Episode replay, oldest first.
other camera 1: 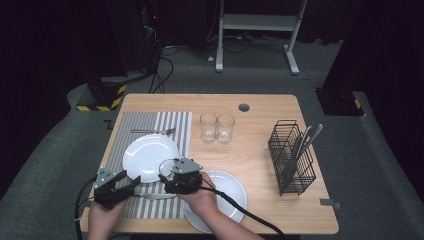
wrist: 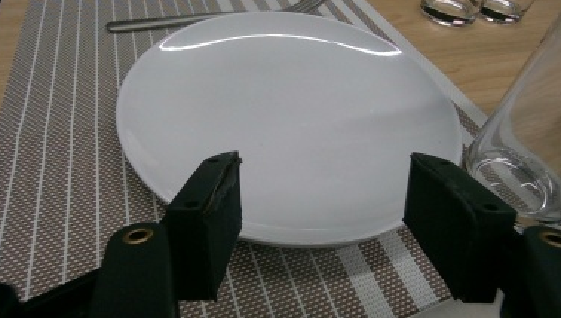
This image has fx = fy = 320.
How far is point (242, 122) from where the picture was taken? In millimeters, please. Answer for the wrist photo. 195 mm
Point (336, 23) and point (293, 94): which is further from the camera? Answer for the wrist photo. point (336, 23)
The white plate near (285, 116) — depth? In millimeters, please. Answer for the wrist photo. 203 mm
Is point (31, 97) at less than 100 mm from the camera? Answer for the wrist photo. no
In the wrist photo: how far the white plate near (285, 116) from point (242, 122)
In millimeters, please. 27 mm
